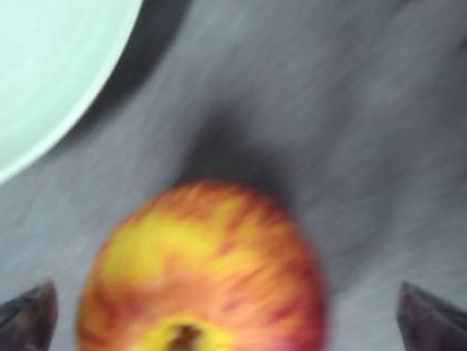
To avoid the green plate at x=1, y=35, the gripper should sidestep right.
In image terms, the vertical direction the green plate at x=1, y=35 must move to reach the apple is down.
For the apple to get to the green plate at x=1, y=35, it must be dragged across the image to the left.
